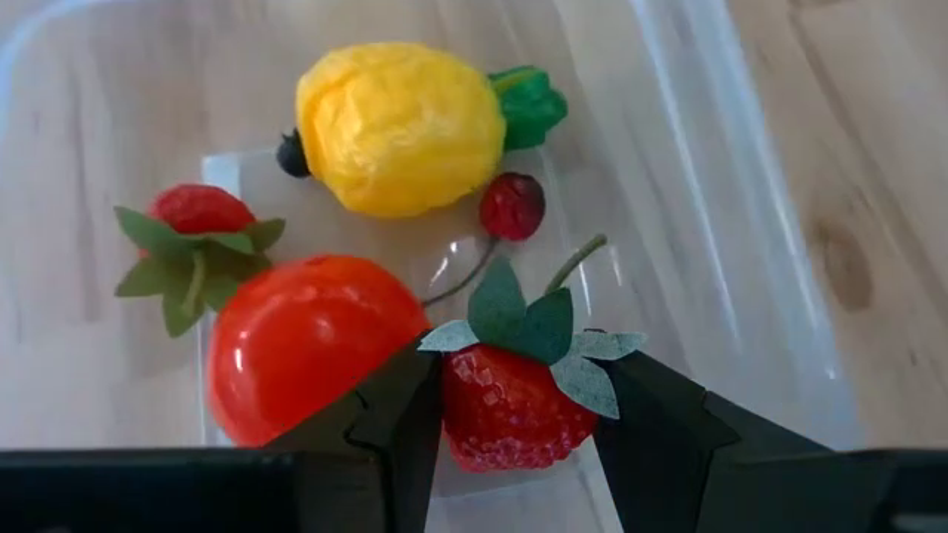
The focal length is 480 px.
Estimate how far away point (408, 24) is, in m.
0.18
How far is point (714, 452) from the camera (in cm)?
5.7
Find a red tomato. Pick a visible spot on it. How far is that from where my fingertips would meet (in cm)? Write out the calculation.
Where the fingertips would meet: pixel (522, 355), depth ≈ 11.0 cm
Red tomato: pixel (304, 363), depth ≈ 10.1 cm
Ahead = object depth − fingertip depth = 10.1 − 11.0 = -0.9 cm
Right of the fingertips ≈ -4.7 cm
Down from the fingertips ≈ 0.0 cm
Straight-line distance = √(ahead² + right² + down²) = √((-0.9)² + (-4.7)² + 0.0²) = 4.8 cm
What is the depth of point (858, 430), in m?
0.15
